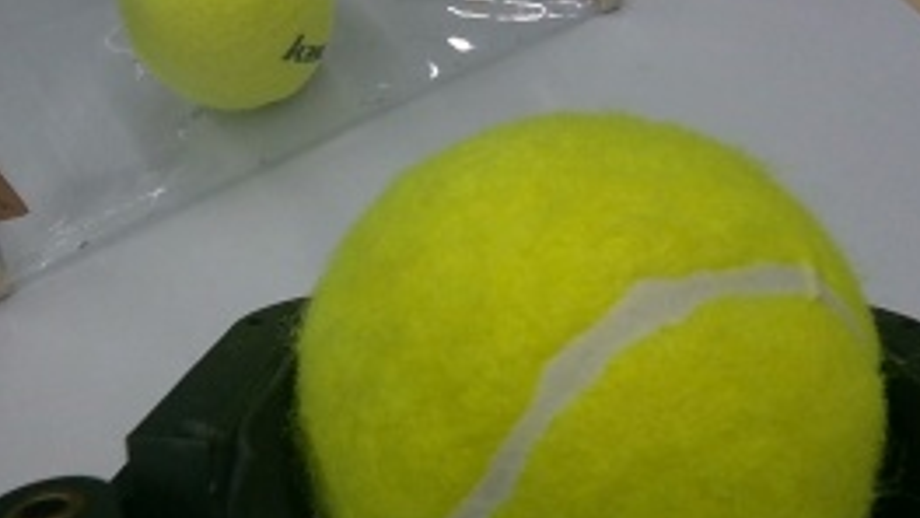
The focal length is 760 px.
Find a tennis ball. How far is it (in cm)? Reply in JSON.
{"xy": [589, 348], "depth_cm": 6.3}
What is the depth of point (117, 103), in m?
0.27
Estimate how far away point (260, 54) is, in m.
0.23
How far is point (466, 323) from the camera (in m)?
0.07
